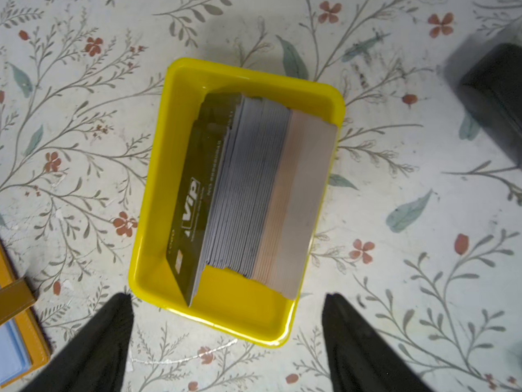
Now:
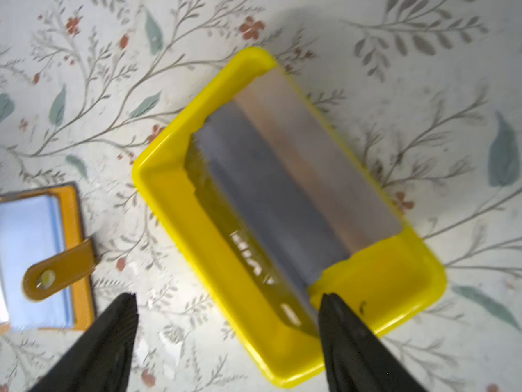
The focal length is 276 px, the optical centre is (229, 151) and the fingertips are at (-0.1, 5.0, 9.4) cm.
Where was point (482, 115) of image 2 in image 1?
[269, 42]
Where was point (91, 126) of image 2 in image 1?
out of view
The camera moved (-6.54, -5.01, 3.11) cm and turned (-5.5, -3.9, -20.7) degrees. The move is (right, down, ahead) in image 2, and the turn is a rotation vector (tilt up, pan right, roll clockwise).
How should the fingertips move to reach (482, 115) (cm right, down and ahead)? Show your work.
In image 1: (269, 42)
Lens distortion: small
With the camera's turn undone = (269, 42) rotated by (5.5, 3.9, 20.7) degrees = (333, 35)
Shift in x = 333 - 482 = -149 px
Pixels from centre = 333 - 229 = 104 px
Depth = (focal length * move right - pixels from centre * move ahead) / shift = (276 * (-6.54) - 104 * 3.11) / (-149) = (-1805.04 - 323.44) / (-149) = -2128.48 / (-149) = 14.3 cm
Right of the camera ≈ 13.2 cm
Down from the camera ≈ -1.7 cm
From the fingertips = (right, down, depth) - fingertips = (13.2, -1.7, 14.3) - (-0.1, 5.0, 9.4) = (13.3, -6.7, 4.9) cm
Is that point where the fingertips would close? no
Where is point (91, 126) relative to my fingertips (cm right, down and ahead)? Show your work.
In image 1: out of view, so can't triangulate
Depth by eye ≈ 20.7 cm
Right of the camera = (x - centre x) * depth / focal length = (91 - 229) * 20.7 / 276 = -10.3 cm
Down from the camera = (y - centre y) * depth / focal length = (126 - 151) * 20.7 / 276 = -1.9 cm
From the fingertips = (right, down, depth) - fingertips = (-10.3, -1.9, 20.7) - (-0.1, 5.0, 9.4) = (-10.2, -6.9, 11.3) cm
Is that point where the fingertips would close? no
